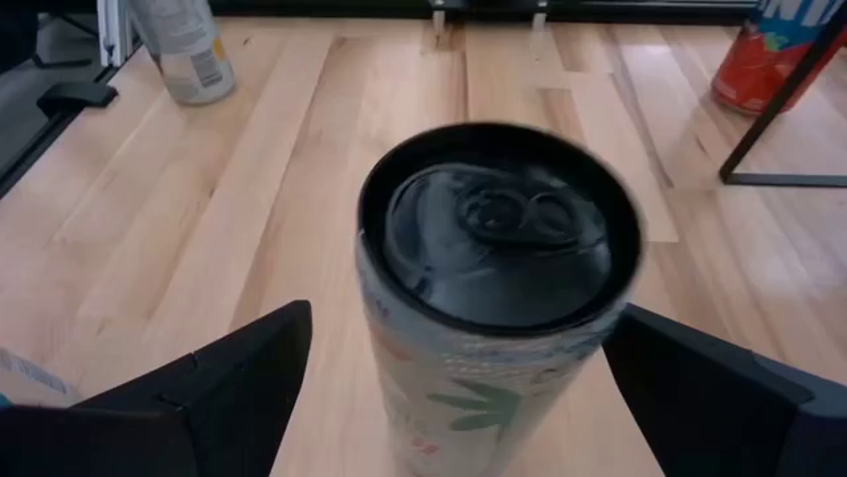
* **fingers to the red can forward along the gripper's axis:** 248 mm
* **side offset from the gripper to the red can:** right 252 mm
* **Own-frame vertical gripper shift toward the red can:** up
